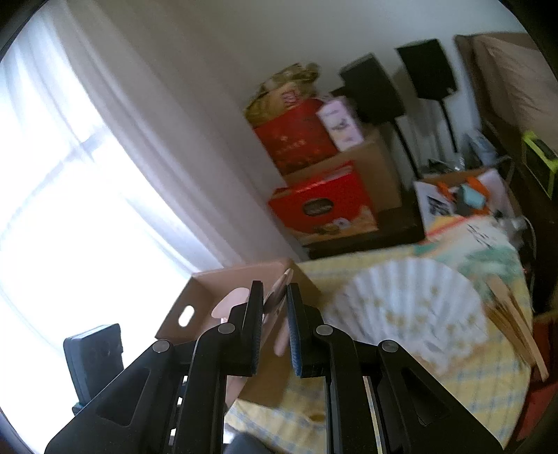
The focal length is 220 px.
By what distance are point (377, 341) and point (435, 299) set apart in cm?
9.3

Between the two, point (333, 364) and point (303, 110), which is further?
point (303, 110)

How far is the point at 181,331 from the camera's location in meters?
0.535

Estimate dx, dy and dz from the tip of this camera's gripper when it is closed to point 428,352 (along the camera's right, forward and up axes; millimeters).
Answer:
(182, 46, -106)

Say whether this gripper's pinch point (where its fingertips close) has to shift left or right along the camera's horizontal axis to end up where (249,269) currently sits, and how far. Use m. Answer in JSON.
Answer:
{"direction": "left", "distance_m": 0.050}

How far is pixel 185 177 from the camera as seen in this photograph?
50.8 centimetres

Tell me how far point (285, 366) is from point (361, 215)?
1.733 ft

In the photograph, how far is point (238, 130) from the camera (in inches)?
26.08

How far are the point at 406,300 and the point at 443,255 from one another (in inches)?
4.76

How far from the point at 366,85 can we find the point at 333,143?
0.240 metres

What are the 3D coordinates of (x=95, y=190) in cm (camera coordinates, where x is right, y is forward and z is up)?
(-47.8, 42.1, 11.3)

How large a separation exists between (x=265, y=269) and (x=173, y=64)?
688 millimetres

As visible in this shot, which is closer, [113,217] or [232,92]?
[113,217]

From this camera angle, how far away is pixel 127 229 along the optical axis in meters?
0.483

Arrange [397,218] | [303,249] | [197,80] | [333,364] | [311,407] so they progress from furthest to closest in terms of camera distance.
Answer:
[303,249], [397,218], [197,80], [311,407], [333,364]

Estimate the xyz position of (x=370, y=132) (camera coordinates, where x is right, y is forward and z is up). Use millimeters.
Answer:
(331, 628, 340)

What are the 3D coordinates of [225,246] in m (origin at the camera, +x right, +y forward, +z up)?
(-0.128, 0.559, -0.038)

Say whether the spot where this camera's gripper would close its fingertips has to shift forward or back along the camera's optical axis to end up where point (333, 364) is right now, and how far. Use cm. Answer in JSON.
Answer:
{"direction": "back", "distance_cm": 7.2}

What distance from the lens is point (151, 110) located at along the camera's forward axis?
434 millimetres

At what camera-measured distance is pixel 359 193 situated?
610 millimetres

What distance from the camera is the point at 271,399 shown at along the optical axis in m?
0.259

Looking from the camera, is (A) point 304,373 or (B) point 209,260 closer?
(A) point 304,373

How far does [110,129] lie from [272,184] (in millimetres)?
585

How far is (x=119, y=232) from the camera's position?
18.42 inches

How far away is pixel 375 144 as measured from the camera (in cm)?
56.8

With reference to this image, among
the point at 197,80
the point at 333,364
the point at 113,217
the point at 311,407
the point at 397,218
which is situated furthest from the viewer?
the point at 397,218

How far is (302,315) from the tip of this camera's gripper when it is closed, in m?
0.045
